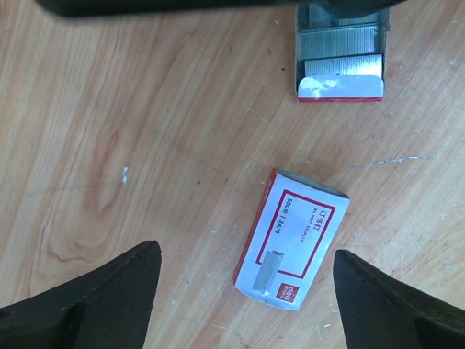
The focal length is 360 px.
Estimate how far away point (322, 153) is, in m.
0.18
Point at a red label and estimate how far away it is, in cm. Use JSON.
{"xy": [287, 294], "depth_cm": 19.1}
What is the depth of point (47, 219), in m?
0.21
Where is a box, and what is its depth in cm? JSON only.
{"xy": [300, 213], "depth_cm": 17.5}
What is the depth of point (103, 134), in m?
0.19
